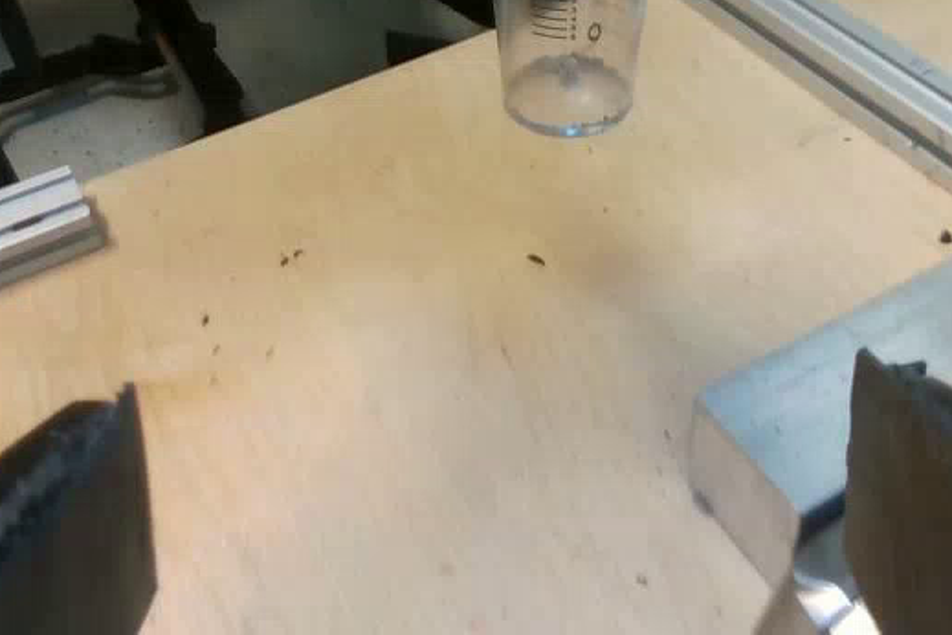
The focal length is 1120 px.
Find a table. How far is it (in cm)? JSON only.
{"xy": [398, 305], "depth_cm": 46.1}
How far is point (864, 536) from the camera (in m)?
0.108
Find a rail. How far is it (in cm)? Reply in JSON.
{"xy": [857, 66], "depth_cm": 51.1}
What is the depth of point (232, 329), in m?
0.457
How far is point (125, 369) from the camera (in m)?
0.446
